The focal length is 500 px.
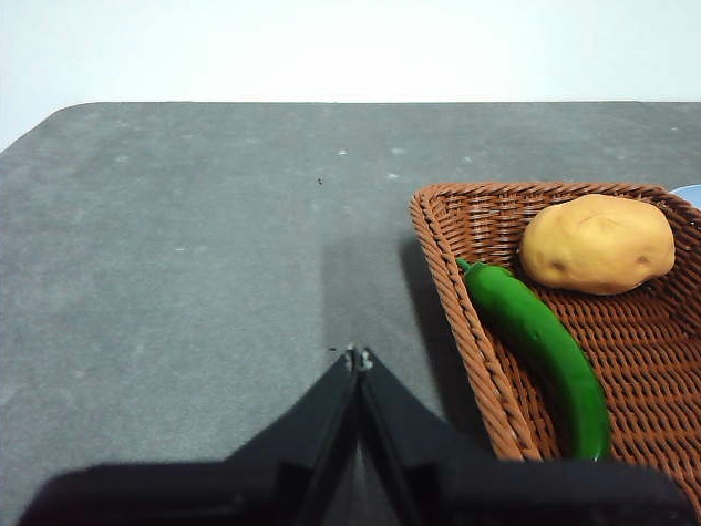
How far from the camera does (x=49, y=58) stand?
671 mm

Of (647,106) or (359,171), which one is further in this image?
(647,106)

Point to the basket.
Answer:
(449, 263)

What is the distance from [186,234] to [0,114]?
18.90 inches

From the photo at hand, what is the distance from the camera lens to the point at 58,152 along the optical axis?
21.83 inches

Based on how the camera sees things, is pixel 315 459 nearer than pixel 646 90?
Yes

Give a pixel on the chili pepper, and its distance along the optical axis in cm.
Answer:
(537, 348), 25.7 cm

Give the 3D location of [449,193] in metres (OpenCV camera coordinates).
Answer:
(0.069, -0.049, 0.352)

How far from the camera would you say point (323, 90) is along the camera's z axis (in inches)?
29.30

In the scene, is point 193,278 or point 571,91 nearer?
point 193,278

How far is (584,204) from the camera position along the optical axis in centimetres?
31.6

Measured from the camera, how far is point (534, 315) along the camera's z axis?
0.874ft

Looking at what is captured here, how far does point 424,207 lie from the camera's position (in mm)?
331

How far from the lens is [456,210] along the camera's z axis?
35.7cm

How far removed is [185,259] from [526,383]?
25.6 cm

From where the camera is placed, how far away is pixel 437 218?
345mm

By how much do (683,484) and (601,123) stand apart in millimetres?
591

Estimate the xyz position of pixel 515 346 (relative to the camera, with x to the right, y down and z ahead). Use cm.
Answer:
(9.0, 4.5, 27.3)

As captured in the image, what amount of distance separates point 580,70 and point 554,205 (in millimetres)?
551

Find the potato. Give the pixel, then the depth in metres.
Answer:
[596, 244], 0.298 metres
